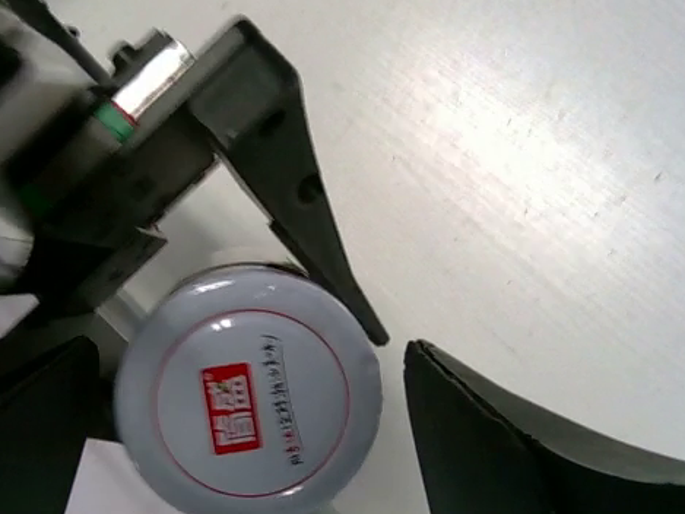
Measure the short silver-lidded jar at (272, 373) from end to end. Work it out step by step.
Actual span ~ 6.3 cm
Opposite edges: (156, 490), (343, 303)
Span in the image = sqrt((343 - 156)**2 + (490 - 303)**2) = 264 px
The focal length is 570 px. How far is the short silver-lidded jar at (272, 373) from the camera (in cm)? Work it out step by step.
Distance = focal length * actual span / span in the image = 570 * 6.3 / 264 = 13.6 cm
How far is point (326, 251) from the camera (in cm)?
16.6
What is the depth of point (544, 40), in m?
0.338
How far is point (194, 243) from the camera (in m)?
0.406
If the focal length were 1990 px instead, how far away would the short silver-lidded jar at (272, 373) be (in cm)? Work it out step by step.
Distance = focal length * actual span / span in the image = 1990 * 6.3 / 264 = 47.5 cm
